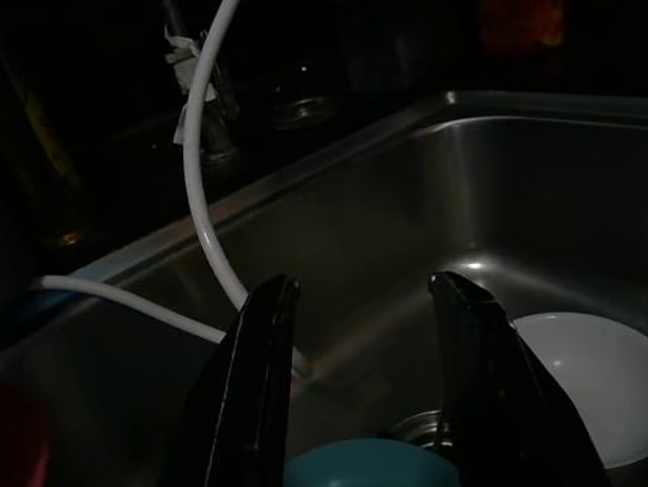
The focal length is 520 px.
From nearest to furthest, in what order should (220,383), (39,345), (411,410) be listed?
(220,383)
(39,345)
(411,410)

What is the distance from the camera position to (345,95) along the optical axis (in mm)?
551

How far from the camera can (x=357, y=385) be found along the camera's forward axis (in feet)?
1.567

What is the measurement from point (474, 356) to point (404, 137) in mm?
442

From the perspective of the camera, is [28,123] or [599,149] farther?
[599,149]

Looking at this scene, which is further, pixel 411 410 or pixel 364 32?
pixel 364 32

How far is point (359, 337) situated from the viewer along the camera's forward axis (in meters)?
0.514

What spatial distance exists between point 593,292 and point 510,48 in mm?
258

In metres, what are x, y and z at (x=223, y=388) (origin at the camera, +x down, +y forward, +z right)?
(0.020, 0.073, -0.014)

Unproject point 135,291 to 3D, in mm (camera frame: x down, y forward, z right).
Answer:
(36, 391, -141)

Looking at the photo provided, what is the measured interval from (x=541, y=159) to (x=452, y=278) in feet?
1.379

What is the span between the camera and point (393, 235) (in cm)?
51.7

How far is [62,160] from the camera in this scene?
38.1cm

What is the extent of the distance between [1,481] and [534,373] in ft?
0.620

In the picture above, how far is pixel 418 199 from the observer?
0.520 m

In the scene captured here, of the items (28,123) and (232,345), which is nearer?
(232,345)

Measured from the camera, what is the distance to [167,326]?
0.409 m

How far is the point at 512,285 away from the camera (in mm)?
521

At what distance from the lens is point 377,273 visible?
0.517 meters

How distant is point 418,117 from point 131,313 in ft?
1.070

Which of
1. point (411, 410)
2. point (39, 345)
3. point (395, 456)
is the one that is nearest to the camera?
point (39, 345)

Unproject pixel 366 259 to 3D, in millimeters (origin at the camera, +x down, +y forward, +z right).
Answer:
(15, 507, 41)

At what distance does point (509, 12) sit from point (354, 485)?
1.501ft
